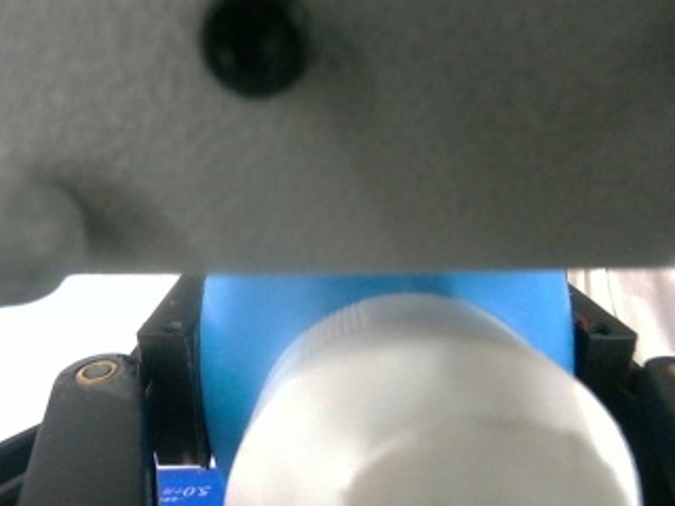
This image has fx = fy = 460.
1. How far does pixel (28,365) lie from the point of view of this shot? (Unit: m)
About 0.315 m from the camera.
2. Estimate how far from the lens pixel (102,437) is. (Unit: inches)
I'd say 2.5 in.
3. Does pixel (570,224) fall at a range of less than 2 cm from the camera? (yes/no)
No
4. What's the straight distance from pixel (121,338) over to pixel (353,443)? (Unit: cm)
~30.9 cm
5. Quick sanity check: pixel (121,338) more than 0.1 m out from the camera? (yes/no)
Yes
